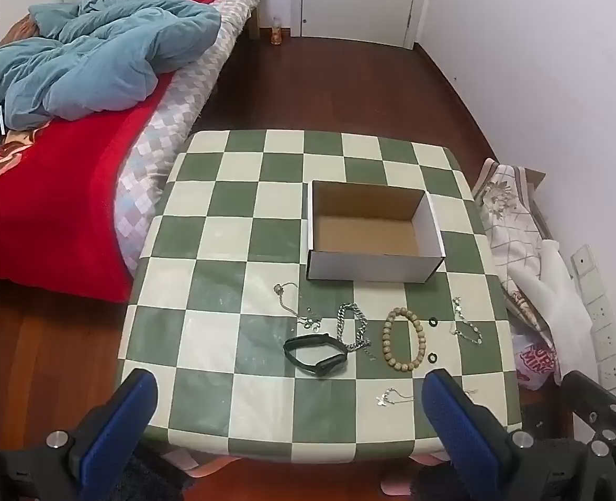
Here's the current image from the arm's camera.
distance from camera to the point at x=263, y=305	42.6 centimeters
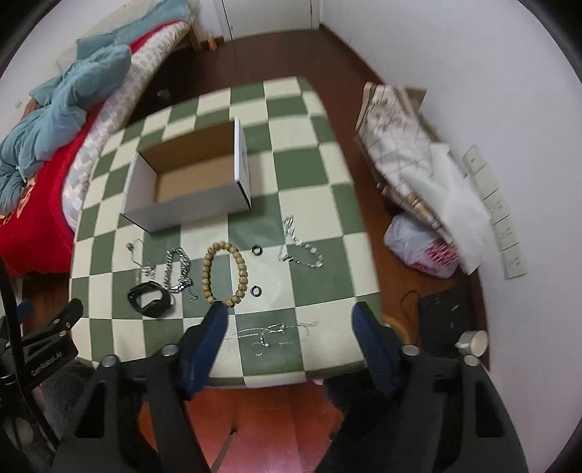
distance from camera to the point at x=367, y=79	109.3 centimeters
